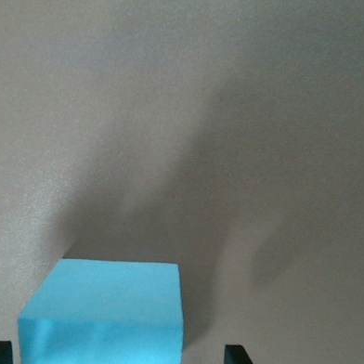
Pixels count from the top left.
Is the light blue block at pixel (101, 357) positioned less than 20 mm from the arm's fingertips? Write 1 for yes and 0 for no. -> 0
